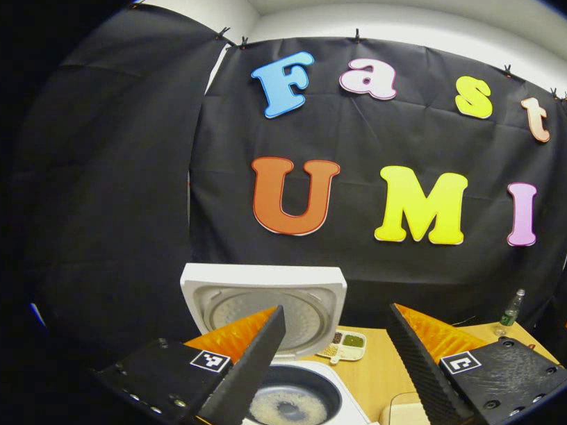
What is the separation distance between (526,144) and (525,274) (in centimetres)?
65.0

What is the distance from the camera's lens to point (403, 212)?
26.89 inches

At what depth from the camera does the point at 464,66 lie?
516 mm

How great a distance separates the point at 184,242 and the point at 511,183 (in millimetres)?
1308

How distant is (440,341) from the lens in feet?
0.23

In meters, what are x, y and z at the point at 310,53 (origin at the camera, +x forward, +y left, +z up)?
(0.726, -0.053, 0.780)

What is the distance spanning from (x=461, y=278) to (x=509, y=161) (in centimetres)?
58.9

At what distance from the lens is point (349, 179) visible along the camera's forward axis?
736 mm

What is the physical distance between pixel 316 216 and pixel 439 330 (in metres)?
0.69

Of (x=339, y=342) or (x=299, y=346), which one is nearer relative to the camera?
(x=299, y=346)

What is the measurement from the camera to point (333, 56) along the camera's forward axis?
710 millimetres

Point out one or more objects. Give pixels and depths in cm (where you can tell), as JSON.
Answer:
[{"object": "shallow rice tray", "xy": [405, 414]}, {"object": "white rice cooker", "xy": [290, 376], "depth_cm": 31.7}]

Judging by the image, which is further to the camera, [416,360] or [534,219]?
[534,219]

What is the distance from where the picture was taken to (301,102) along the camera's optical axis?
753 millimetres

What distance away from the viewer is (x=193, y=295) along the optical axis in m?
0.26

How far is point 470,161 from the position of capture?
0.58 meters

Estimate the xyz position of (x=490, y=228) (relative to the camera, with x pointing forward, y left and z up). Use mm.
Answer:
(560, -758, -70)
